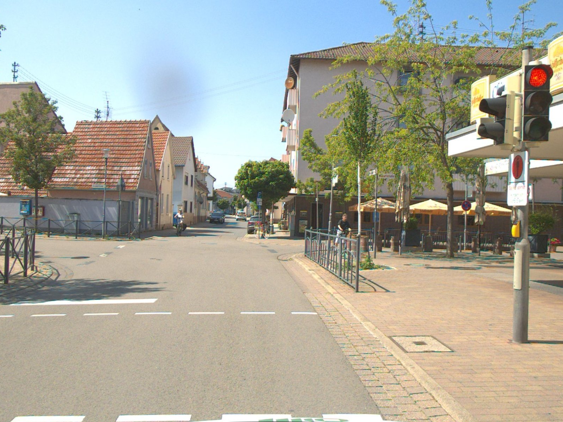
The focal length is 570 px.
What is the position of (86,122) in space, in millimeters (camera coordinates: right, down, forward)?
(-14384, -6241, 41557)

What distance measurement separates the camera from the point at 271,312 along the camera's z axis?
8.35 m

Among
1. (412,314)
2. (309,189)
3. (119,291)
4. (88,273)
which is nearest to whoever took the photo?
(412,314)

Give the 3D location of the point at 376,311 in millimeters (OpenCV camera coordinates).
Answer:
(1421, 1435, 8535)

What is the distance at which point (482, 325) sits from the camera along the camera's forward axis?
742cm

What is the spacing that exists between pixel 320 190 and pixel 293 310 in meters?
31.6

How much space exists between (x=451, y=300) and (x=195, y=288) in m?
4.85

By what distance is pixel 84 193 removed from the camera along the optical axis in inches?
1495

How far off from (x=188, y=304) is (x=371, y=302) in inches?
115

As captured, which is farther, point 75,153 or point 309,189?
point 75,153

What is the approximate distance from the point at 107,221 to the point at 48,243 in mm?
7403

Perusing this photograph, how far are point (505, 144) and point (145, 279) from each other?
9.15m

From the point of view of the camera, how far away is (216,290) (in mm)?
10982

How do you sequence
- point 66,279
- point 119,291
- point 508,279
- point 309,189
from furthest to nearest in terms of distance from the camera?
1. point 309,189
2. point 66,279
3. point 508,279
4. point 119,291

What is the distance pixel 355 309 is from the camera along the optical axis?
28.7ft

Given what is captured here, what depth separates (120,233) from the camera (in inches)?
1313

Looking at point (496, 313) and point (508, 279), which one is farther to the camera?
point (508, 279)

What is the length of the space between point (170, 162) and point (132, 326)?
43.0 metres

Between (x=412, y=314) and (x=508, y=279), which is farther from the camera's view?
(x=508, y=279)

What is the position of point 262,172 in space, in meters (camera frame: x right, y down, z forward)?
(-1.27, -2.44, 37.68)

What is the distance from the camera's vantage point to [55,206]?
1333 inches

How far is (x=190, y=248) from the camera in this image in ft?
77.5

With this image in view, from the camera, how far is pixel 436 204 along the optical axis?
3399 centimetres
